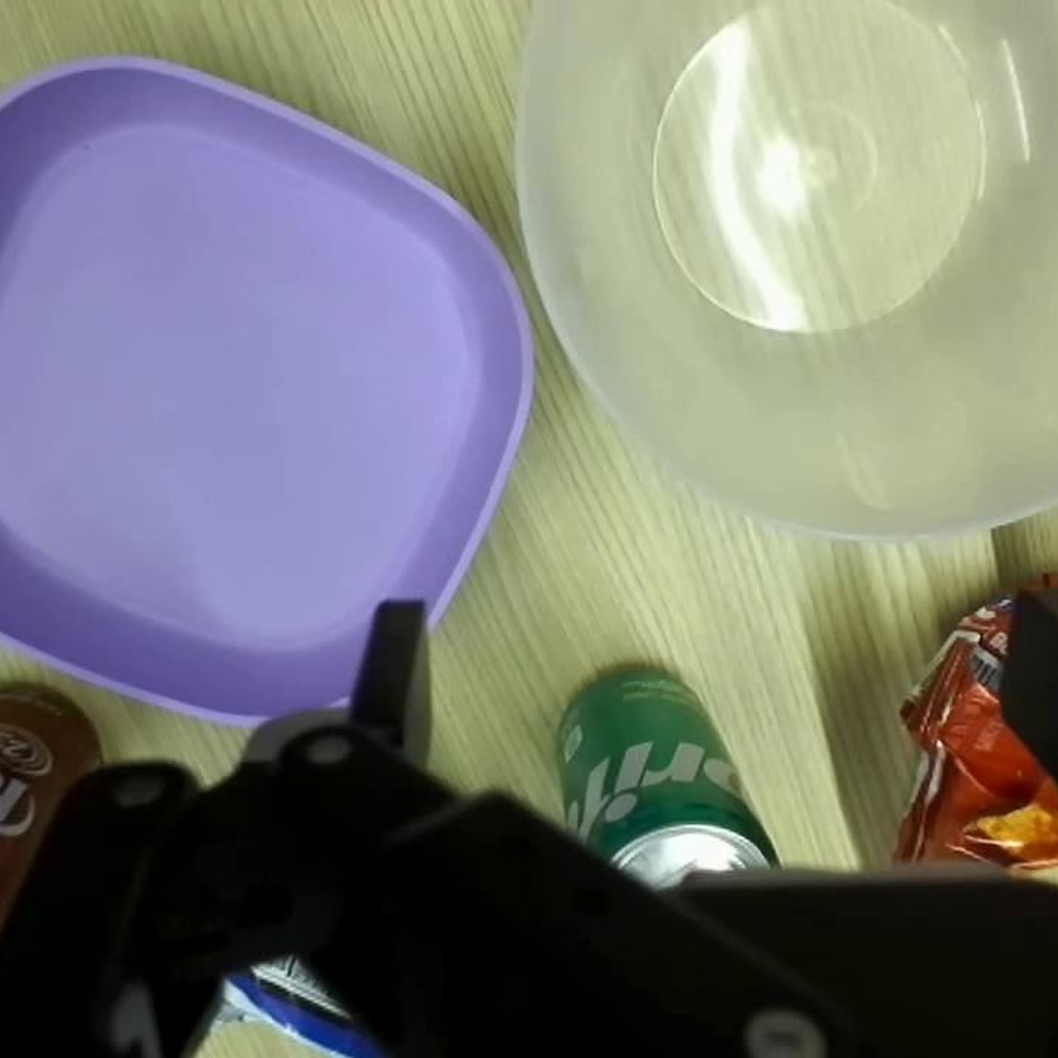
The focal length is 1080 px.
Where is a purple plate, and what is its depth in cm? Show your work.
Location: (213, 397)
Edges: (77, 675), (309, 117)
Apparent size = √((309 − 77)² + (675 − 117)²) = 604 px
Physical size ≈ 18.3 cm
Distance from the camera = focal length × physical size / apparent size = 1080 × 18.3 / 604 = 32.7 cm
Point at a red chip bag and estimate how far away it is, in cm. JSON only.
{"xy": [998, 779], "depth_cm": 33.6}
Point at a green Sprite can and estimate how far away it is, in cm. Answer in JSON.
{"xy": [647, 750], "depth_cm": 31.4}
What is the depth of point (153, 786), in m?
0.108
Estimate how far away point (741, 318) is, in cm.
34.9
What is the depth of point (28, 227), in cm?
33.1
